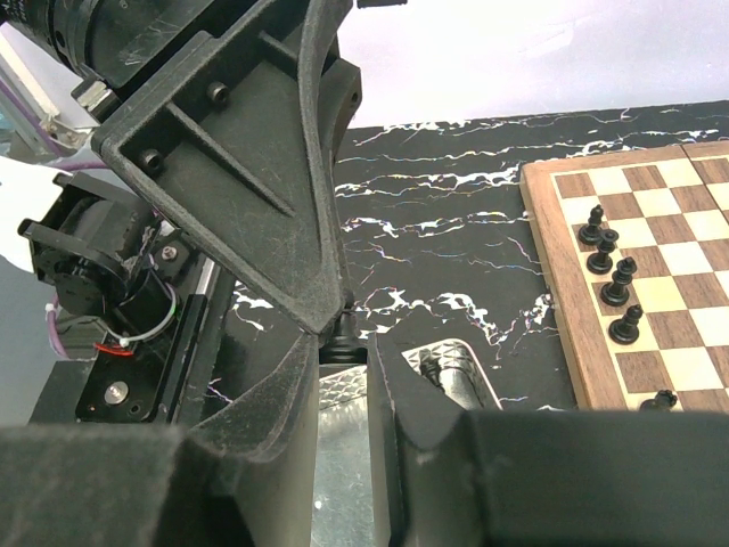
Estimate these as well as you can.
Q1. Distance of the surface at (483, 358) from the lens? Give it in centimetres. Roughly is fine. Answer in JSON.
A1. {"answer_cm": 39}

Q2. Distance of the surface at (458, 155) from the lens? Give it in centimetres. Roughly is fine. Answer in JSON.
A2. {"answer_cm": 53}

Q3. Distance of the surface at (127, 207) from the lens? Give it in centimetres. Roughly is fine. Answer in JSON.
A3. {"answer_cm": 36}

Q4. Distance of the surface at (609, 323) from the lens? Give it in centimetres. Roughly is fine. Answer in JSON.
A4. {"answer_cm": 36}

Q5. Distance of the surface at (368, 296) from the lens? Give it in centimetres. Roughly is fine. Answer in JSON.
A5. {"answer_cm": 44}

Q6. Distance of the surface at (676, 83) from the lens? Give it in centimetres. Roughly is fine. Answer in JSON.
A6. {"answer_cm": 55}

